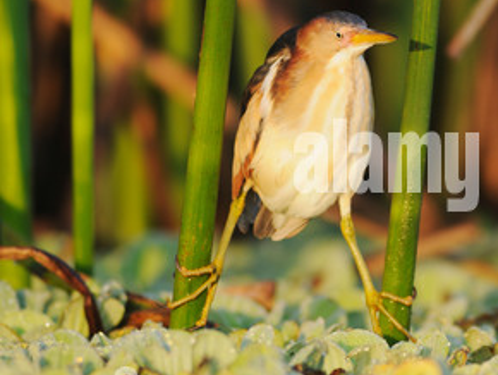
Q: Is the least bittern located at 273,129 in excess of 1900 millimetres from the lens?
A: no
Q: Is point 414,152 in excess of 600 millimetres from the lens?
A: yes
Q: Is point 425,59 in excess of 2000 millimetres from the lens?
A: no
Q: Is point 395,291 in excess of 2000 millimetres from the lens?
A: no
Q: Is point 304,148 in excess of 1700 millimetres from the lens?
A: no
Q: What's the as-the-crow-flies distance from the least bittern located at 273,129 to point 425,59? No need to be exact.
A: 4 inches
